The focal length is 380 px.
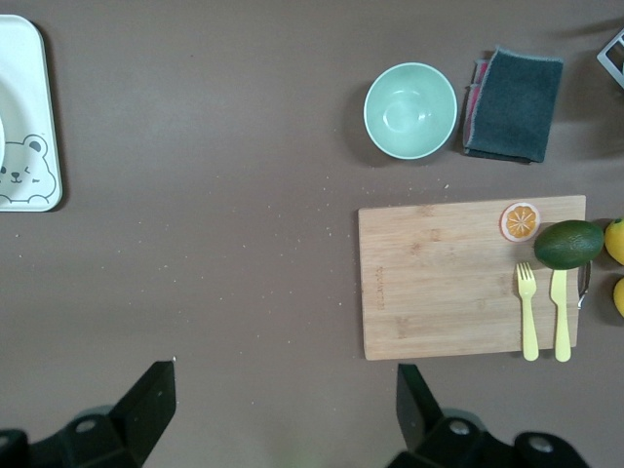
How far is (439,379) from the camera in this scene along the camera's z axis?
2.000 ft

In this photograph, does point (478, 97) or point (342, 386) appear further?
point (342, 386)

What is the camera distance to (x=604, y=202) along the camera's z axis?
0.554 metres

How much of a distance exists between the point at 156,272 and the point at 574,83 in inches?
26.46

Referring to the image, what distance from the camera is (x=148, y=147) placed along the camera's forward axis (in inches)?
21.63

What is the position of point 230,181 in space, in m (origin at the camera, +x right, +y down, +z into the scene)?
(-0.124, -0.079, 0.557)

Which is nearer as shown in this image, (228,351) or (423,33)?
(423,33)

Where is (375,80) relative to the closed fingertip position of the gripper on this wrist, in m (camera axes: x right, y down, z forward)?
(0.089, -0.257, 0.314)

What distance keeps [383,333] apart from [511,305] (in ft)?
0.651

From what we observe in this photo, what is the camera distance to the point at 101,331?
0.603 m

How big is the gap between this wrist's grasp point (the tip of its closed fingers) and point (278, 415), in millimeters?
524

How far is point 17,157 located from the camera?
0.550 meters

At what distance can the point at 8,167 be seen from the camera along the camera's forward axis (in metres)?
0.553

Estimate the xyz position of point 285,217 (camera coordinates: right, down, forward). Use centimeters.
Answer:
(-4.4, -2.6, 56.6)

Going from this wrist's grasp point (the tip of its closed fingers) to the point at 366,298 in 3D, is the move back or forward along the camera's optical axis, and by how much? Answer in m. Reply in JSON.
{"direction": "forward", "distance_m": 0.409}

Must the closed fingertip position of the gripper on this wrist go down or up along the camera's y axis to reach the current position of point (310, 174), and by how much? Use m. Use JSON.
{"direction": "up", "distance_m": 0.150}

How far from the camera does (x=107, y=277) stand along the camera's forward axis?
0.586 m

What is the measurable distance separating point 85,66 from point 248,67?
23.2 centimetres

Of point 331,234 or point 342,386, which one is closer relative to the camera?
point 331,234

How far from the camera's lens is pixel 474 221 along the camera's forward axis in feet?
1.797

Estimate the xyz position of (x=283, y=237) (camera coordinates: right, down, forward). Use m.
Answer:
(-0.047, 0.003, 0.571)

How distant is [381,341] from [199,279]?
0.299 meters

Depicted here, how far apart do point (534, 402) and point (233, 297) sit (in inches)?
20.50

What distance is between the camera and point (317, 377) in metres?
0.612

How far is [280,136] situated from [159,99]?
0.181 metres
